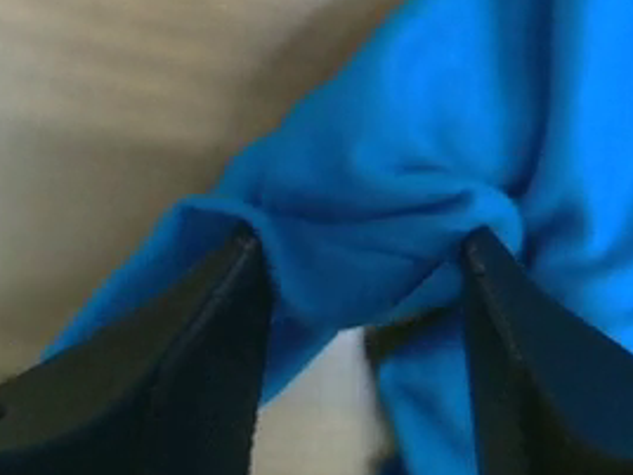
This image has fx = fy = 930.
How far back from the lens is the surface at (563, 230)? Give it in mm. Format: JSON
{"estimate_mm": 153}
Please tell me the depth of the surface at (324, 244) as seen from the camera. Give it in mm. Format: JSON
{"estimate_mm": 149}
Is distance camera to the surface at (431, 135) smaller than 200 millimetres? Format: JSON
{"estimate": true}
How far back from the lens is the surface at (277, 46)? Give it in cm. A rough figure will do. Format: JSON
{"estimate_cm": 16}
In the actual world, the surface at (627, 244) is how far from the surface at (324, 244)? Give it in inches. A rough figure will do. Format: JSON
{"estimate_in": 2}
